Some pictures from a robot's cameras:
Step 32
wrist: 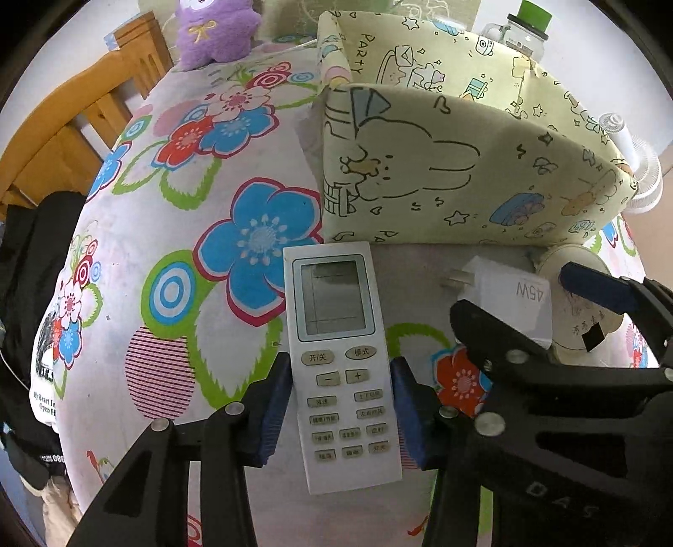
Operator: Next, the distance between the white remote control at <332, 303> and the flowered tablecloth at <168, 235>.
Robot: 12.8 cm
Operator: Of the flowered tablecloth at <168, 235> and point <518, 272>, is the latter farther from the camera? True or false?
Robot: false
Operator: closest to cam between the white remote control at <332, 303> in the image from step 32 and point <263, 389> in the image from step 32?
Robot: point <263, 389> in the image from step 32
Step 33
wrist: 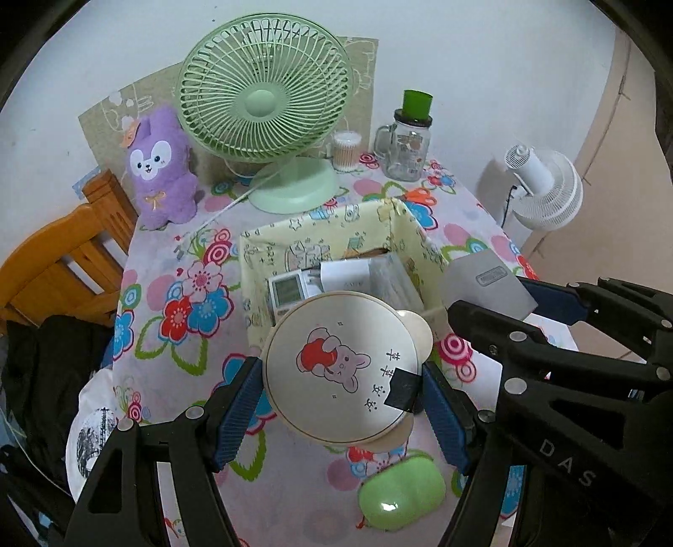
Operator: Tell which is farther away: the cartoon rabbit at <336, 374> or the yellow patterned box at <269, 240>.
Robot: the yellow patterned box
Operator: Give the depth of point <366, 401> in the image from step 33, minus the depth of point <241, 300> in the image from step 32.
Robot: -3.1 cm
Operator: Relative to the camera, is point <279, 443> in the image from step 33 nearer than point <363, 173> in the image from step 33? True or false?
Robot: true
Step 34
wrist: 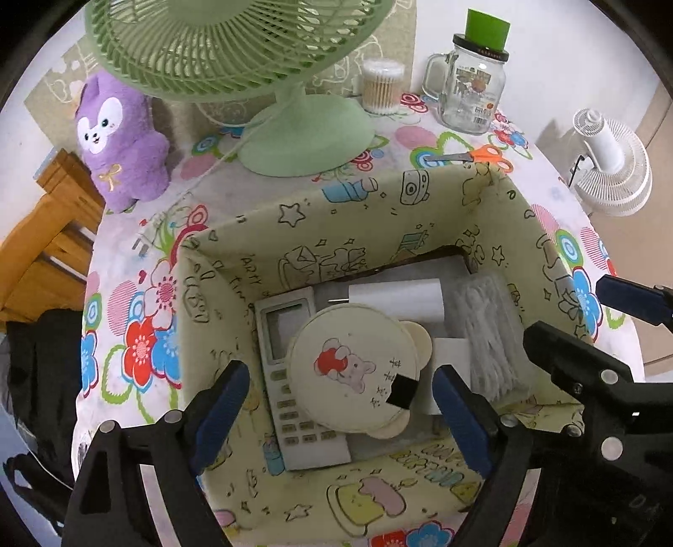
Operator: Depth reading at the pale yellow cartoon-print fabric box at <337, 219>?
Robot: 13.2 cm
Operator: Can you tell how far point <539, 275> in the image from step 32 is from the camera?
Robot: 13.2 cm
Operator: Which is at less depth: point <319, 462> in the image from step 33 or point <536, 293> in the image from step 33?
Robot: point <536, 293> in the image from step 33
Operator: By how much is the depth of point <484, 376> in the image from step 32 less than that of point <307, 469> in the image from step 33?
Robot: 9.8 cm
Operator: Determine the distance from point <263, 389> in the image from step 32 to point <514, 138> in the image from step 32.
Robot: 12.8 cm
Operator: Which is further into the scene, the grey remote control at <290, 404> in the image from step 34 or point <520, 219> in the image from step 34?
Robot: the grey remote control at <290, 404> in the image from step 34
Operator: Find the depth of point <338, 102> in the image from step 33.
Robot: 25.4 cm
